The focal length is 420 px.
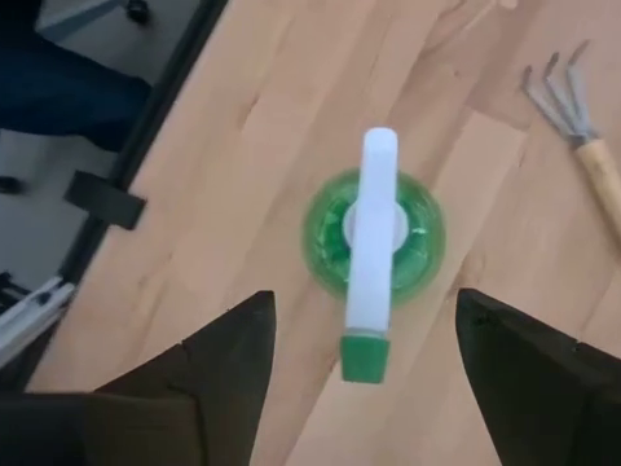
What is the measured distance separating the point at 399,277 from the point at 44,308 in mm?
254

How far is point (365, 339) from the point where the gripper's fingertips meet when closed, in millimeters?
21

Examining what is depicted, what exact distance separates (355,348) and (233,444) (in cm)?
5.9

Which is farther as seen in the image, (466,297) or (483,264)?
(483,264)

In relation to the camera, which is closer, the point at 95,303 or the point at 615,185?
the point at 615,185

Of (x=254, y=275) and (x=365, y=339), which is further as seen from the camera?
(x=254, y=275)

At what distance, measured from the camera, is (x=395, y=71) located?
30.4cm

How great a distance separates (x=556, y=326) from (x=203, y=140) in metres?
0.28

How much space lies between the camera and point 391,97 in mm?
302

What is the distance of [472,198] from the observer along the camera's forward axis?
0.29 m

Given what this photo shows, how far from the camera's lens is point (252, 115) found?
31.4cm

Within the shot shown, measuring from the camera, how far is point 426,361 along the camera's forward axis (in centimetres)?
28.4

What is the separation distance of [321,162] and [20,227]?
1.24m

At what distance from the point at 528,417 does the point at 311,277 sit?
22.9cm

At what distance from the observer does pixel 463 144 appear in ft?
0.96

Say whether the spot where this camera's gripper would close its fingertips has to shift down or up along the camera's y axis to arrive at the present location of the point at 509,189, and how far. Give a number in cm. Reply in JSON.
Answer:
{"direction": "up", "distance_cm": 4.9}

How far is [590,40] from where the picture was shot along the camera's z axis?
0.29 m

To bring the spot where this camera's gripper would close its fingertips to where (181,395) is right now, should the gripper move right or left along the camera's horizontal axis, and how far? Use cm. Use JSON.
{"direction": "left", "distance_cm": 3.2}

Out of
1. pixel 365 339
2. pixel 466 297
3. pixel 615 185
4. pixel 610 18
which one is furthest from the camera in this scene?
pixel 610 18

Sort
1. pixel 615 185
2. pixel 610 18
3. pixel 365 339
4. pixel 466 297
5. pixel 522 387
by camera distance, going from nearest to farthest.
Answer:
pixel 522 387
pixel 466 297
pixel 365 339
pixel 615 185
pixel 610 18

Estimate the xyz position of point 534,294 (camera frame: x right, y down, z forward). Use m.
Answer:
(0.154, 0.042, 0.278)

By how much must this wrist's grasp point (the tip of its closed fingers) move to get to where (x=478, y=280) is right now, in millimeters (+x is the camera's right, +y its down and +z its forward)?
(100, 14, 175)

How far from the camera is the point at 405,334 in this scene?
0.29 m

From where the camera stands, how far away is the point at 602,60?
28.4cm

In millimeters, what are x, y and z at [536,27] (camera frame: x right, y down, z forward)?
(162, -147, 292)

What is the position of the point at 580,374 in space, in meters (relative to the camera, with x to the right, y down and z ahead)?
(0.041, 0.022, 0.061)

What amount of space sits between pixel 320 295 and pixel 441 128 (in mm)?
147
